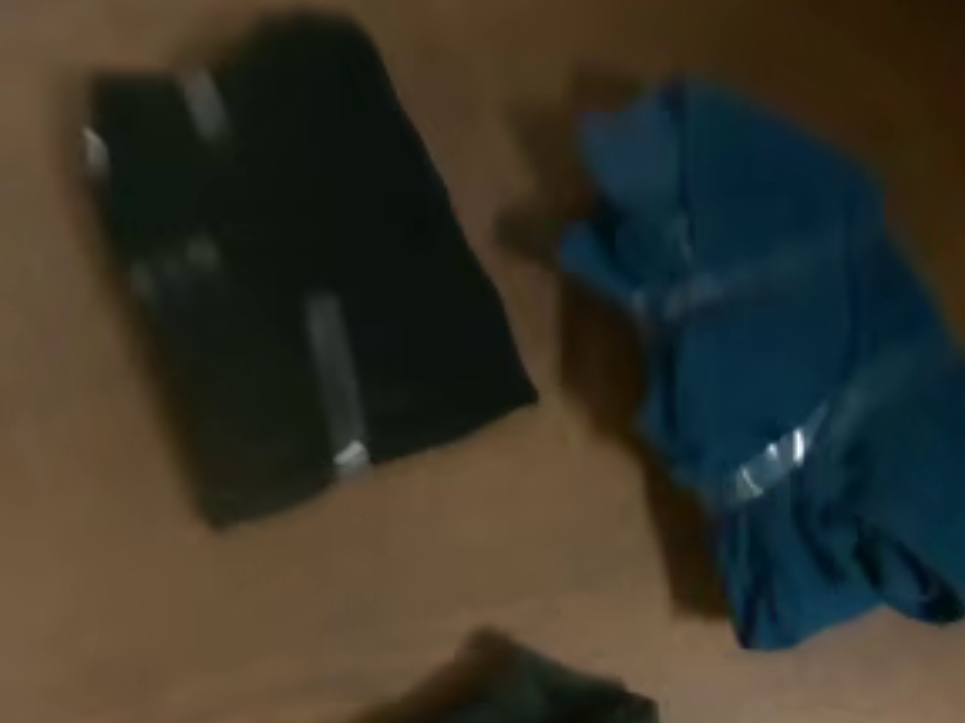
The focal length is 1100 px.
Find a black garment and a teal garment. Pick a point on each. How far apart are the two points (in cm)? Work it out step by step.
Black garment: pixel (307, 280), depth ≈ 41.4 cm
Teal garment: pixel (838, 432), depth ≈ 39.6 cm
Difference in the image plane ≈ 20.3 cm
Depth difference = 41.4 - 39.6 = 1.8 cm
Total distance = √(difference in the image plane² + depth difference²) = √(20.3² + 1.8²) = 20.4 cm
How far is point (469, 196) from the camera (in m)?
0.486
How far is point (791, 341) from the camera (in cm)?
41.2
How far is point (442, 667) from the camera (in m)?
0.406
